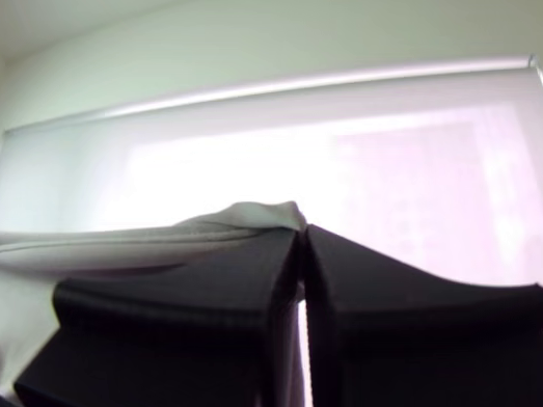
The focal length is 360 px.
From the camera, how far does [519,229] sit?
0.617 metres

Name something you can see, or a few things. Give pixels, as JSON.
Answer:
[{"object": "shirt", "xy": [56, 250]}]

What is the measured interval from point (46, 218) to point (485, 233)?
1.080m

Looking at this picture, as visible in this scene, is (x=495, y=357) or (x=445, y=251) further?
(x=445, y=251)

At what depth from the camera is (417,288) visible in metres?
0.053

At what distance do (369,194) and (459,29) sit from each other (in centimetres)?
49.5

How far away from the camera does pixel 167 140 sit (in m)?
0.832

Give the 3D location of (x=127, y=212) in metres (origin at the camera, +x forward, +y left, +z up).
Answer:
(0.804, 0.342, -0.031)

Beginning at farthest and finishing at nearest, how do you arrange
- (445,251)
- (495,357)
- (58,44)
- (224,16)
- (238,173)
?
(58,44)
(224,16)
(238,173)
(445,251)
(495,357)

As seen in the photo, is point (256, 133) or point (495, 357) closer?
point (495, 357)

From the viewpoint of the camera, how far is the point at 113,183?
83.3cm

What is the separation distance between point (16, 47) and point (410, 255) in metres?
1.503

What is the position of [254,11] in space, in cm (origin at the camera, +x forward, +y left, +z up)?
(86.9, 5.3, 51.5)

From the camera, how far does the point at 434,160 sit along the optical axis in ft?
2.271

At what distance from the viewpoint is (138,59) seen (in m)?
0.913

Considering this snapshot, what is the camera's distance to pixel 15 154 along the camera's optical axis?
37.61 inches

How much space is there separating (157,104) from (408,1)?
2.357 ft

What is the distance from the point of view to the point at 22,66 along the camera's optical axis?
1.072 m
